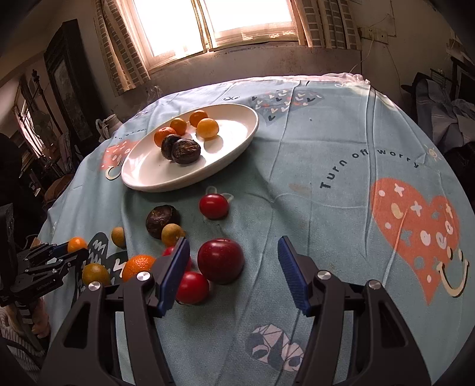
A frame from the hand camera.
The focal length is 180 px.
The red fruit near x=220, y=256 appears at a camera distance of fourteen centimetres.
Looking at the plate and the dark brown fruit near x=160, y=216, what sits nearer the lens is the dark brown fruit.
The plate near x=147, y=170 and the dark brown fruit near x=160, y=216 are fourteen centimetres apart.
Width-wise, the red fruit near x=220, y=256 comes in at four centimetres.
